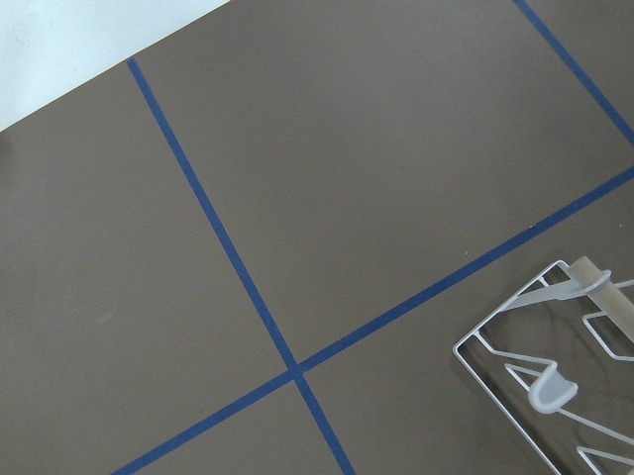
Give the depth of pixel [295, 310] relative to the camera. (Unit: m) 0.453 m
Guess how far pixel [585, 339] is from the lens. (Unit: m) 0.418 m
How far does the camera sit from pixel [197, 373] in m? 0.450 m
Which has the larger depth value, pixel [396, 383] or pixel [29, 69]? pixel [29, 69]
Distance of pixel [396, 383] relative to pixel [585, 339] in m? 0.176 m
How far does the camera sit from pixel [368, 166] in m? 0.477 m
